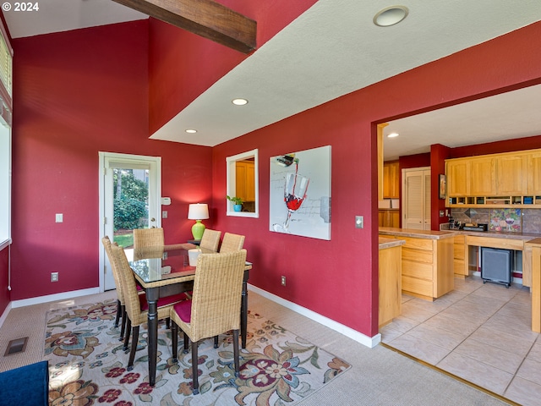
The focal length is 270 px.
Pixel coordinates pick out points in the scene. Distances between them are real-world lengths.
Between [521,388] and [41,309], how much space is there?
15.9ft

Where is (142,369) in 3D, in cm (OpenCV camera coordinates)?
(-101, 131, 215)

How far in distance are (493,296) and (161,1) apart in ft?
16.4

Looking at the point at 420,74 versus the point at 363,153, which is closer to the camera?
the point at 420,74

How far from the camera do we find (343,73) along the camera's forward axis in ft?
7.22

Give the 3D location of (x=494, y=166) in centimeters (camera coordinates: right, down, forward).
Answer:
(376, -62, 457)

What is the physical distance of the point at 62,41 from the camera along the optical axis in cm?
379

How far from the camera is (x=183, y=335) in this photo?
105 inches

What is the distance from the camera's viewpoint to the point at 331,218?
2854 mm

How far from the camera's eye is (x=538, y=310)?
2.75 meters

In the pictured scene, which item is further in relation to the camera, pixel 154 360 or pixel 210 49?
pixel 210 49

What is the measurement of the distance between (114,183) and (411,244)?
176 inches

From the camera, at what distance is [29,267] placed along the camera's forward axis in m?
3.57

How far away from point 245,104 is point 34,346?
3065 millimetres

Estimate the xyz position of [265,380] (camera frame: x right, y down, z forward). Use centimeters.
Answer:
(-4, 131, 202)

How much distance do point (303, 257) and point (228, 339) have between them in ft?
3.94

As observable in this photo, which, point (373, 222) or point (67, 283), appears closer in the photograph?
point (373, 222)

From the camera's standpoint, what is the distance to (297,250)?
3311 mm

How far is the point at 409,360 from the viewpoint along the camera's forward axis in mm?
2256

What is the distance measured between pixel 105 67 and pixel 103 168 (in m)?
1.53

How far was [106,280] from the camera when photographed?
4.05 metres

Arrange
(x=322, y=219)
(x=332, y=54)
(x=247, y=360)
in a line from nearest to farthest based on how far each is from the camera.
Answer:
(x=332, y=54) → (x=247, y=360) → (x=322, y=219)

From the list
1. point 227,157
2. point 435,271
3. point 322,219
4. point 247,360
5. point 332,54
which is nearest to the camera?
point 332,54
